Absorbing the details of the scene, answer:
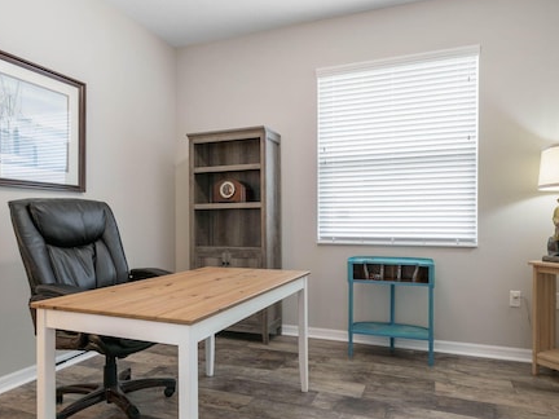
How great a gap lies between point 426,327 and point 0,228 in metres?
2.93

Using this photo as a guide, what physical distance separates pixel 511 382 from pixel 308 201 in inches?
75.5

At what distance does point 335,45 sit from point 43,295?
108 inches

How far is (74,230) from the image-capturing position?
6.77 ft

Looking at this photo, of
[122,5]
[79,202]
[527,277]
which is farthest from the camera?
[122,5]

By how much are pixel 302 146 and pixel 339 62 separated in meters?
0.75

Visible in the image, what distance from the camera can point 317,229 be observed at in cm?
318

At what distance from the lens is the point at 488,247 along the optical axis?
8.83 feet

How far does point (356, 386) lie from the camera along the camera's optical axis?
221 centimetres

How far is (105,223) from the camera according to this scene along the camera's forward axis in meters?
2.26

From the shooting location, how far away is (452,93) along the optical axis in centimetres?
282

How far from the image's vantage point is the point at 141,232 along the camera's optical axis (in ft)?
10.8

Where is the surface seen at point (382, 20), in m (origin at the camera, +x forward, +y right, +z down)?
(3.02, 0.83, -1.51)

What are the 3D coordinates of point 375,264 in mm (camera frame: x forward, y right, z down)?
(2761, 724, 414)

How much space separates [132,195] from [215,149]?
33.3 inches

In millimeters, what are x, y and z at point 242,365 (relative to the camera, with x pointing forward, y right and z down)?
(2568, -252, 1085)

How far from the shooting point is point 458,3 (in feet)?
9.23

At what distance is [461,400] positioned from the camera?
201 cm

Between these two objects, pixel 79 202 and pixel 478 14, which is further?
pixel 478 14

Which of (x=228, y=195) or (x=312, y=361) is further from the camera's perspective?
(x=228, y=195)

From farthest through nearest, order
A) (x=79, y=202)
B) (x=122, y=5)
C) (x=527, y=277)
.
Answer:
(x=122, y=5) → (x=527, y=277) → (x=79, y=202)

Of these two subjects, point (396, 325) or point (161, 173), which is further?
point (161, 173)

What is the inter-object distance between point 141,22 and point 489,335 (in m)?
3.78
